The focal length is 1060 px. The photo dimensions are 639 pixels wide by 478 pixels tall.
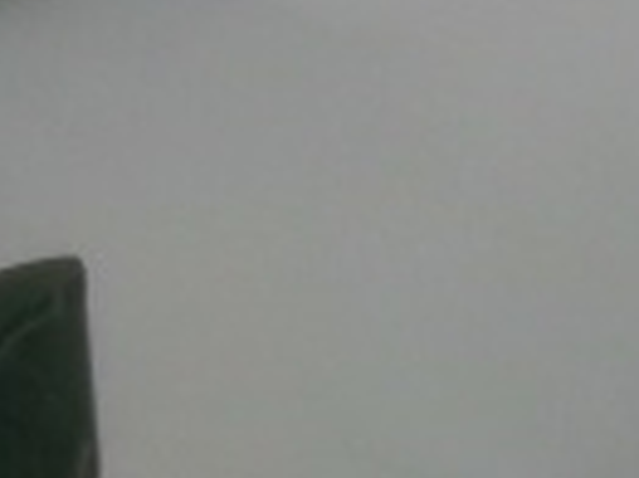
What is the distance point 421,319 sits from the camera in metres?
0.25

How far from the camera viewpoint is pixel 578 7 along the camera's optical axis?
13.84 inches

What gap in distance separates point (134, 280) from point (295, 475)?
7.5cm

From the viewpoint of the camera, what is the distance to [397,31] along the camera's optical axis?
1.143 feet

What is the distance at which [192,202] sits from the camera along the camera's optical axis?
0.29 metres

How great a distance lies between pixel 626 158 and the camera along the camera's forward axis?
0.950ft

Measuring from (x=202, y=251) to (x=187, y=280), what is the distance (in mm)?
11

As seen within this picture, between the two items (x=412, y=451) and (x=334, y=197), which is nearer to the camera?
(x=412, y=451)

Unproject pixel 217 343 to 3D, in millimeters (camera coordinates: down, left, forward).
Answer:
(25, 24, 252)

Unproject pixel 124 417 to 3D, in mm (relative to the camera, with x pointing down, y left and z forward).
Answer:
(39, 43, 238)

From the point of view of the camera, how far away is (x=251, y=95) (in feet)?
1.07

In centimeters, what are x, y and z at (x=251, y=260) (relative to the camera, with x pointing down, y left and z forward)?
(0.6, 1.7, 27.3)

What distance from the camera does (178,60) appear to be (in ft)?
1.13

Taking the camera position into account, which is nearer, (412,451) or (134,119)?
(412,451)

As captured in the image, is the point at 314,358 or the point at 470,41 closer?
the point at 314,358

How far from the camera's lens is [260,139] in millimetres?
310

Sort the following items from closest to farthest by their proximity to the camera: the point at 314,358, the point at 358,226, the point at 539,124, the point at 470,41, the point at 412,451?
the point at 412,451
the point at 314,358
the point at 358,226
the point at 539,124
the point at 470,41

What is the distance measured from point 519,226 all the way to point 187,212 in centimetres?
8.9

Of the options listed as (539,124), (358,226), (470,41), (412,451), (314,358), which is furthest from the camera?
(470,41)

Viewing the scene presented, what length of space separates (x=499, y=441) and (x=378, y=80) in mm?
141

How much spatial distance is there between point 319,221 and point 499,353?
65mm

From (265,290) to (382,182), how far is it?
0.05 meters

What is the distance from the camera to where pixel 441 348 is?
0.801 feet
